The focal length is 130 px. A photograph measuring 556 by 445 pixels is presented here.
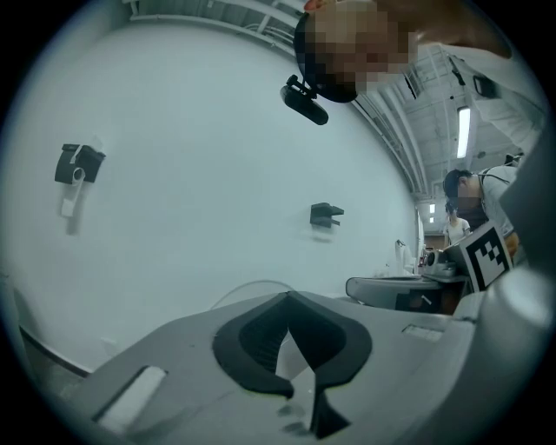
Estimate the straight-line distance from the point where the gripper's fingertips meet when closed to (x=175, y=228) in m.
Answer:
0.435

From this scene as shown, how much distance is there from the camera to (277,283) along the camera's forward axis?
254 mm

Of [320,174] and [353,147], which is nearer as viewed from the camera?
[320,174]

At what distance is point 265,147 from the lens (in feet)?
1.797

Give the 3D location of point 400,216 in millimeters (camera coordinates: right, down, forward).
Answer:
(1855, -100, 1615)

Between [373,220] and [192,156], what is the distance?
1340mm

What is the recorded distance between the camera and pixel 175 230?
14.28 inches

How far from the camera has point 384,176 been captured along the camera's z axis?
1.323 m

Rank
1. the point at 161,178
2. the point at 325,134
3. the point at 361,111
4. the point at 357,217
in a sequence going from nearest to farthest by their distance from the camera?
the point at 161,178
the point at 325,134
the point at 357,217
the point at 361,111

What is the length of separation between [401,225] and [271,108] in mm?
2366

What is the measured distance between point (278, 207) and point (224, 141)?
35.7 cm

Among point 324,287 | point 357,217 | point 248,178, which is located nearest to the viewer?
point 248,178

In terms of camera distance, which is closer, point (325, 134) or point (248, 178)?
point (248, 178)

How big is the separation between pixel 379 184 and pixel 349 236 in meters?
0.869

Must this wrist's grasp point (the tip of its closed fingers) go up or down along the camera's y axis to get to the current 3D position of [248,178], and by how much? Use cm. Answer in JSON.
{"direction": "up", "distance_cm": 23.3}

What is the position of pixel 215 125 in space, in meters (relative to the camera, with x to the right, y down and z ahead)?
(-0.269, -0.404, 0.435)

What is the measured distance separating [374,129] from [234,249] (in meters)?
2.245

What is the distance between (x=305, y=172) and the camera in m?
0.657

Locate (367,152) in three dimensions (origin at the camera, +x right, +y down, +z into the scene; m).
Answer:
(0.918, -0.743, 1.127)

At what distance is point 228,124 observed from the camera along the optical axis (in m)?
0.463

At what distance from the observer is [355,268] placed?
0.855 meters

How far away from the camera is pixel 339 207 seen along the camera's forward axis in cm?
78.1

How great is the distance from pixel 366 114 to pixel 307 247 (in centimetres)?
166.6

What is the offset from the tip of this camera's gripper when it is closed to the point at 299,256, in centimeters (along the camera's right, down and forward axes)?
(8.2, 10.5, 49.4)

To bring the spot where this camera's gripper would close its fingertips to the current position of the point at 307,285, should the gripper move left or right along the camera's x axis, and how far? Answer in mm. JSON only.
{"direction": "right", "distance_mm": 133}

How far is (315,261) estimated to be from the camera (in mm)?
657

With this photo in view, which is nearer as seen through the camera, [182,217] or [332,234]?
[182,217]
